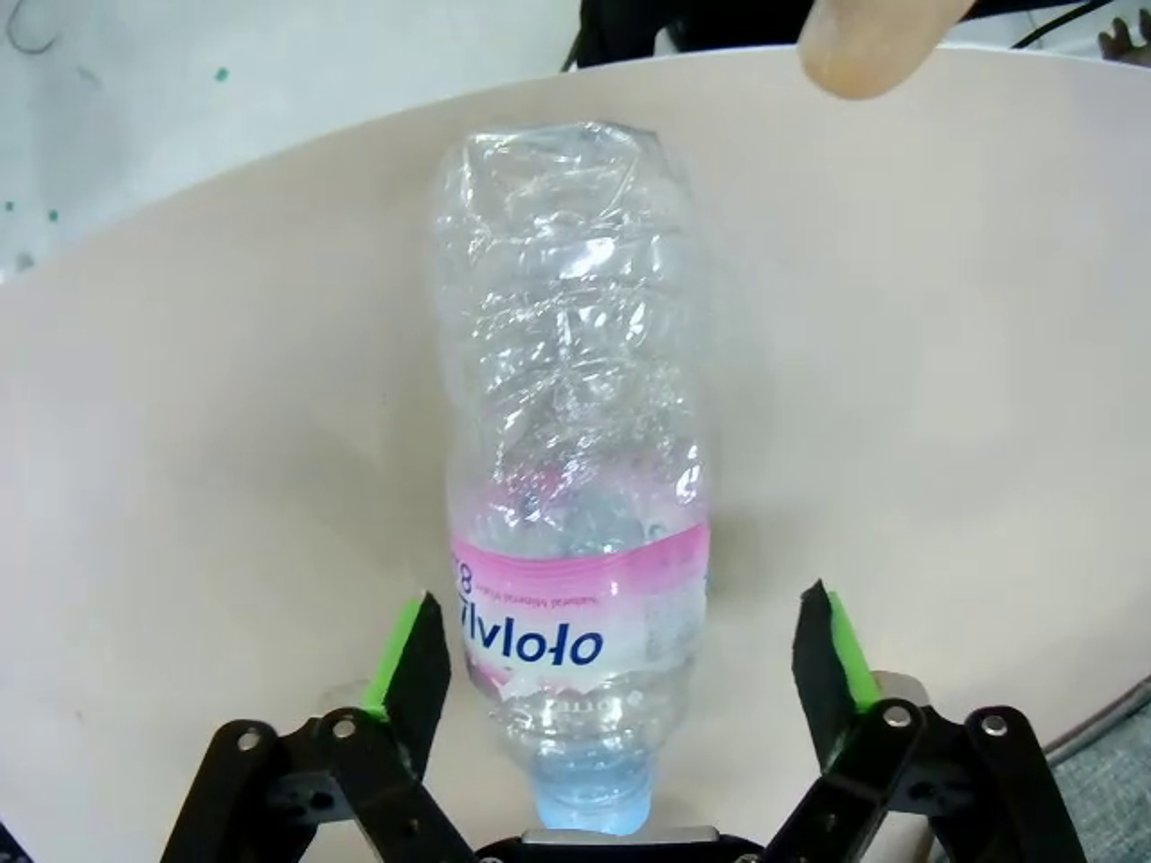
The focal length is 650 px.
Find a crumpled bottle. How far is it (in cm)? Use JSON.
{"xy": [571, 486], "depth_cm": 11.1}
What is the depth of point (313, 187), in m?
0.14
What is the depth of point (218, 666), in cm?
16.7
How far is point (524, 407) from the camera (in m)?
0.11
